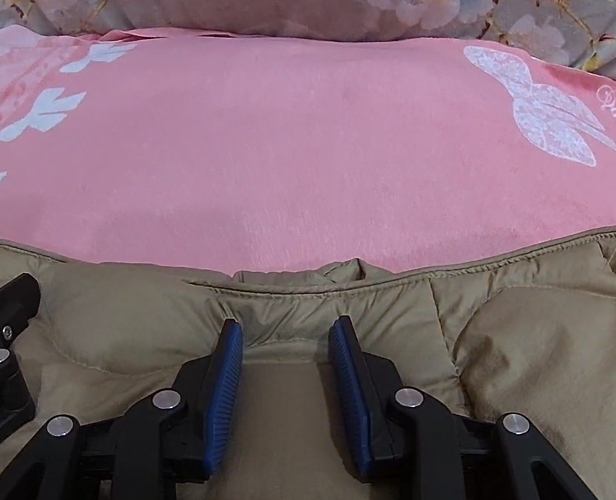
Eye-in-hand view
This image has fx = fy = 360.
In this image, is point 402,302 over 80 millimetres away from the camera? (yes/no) yes
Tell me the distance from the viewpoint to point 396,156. 257 millimetres
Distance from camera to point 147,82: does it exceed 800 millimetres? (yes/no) no
